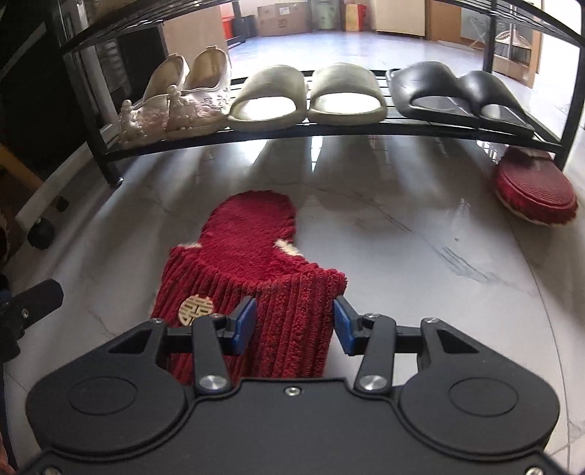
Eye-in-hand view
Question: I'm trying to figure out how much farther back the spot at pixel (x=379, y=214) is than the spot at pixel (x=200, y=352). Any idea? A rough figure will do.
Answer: The camera's distance to the spot at pixel (x=379, y=214) is greater than its distance to the spot at pixel (x=200, y=352) by 20 cm.

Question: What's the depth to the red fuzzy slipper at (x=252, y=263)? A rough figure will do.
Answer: The camera sees the red fuzzy slipper at (x=252, y=263) at a depth of 22 cm.

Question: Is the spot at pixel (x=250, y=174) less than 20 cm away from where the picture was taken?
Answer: no

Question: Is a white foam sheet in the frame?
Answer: no

